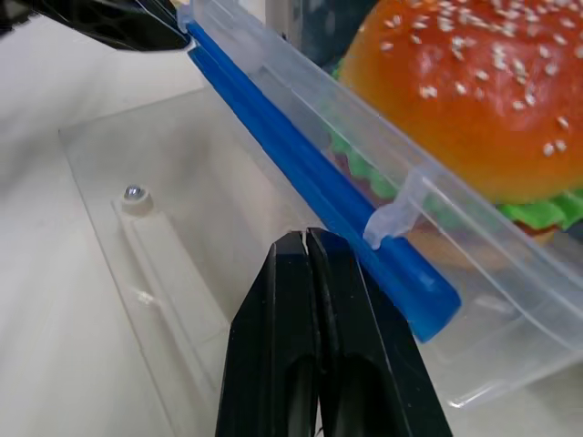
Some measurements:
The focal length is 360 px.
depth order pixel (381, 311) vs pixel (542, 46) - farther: pixel (542, 46)
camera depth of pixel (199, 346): 0.142 metres
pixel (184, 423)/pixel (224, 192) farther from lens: pixel (224, 192)
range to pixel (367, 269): 0.081 metres
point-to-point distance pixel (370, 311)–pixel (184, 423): 0.096 metres
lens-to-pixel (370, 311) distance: 0.065 metres
